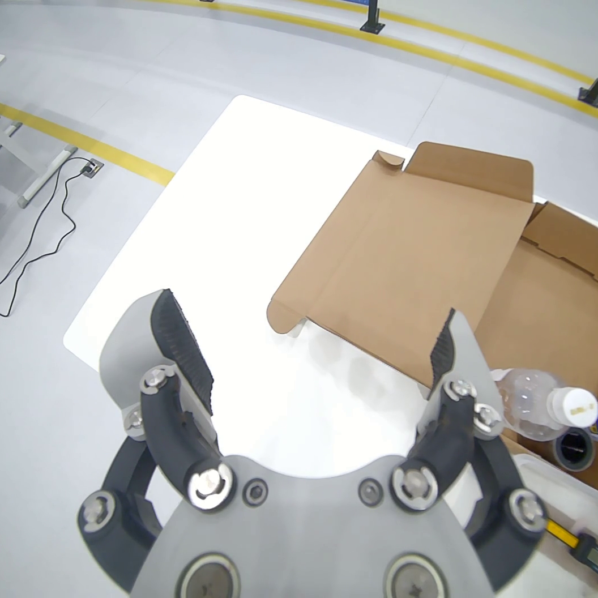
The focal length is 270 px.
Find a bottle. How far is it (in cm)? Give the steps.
Position in the image: (541, 408)
Edge pixels: (544, 371), (544, 441)
Apparent size = 441 − 371 = 70 px
True size ≈ 6.3 cm
Depth = focal length × true size / apparent size = 270 × 6.3 / 70 = 24.3 cm
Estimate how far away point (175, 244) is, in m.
0.477
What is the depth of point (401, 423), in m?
0.373
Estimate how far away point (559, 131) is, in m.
1.430
